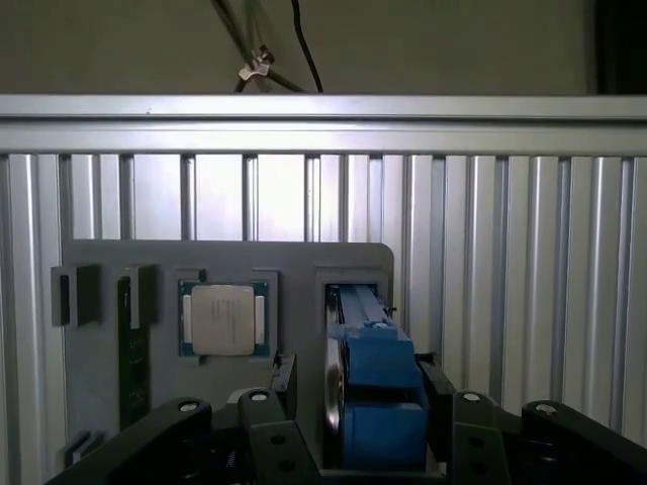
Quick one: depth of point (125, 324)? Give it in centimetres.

22.7

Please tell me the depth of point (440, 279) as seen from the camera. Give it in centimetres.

25.6

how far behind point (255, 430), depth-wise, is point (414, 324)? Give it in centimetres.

16.0

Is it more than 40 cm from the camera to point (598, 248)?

no

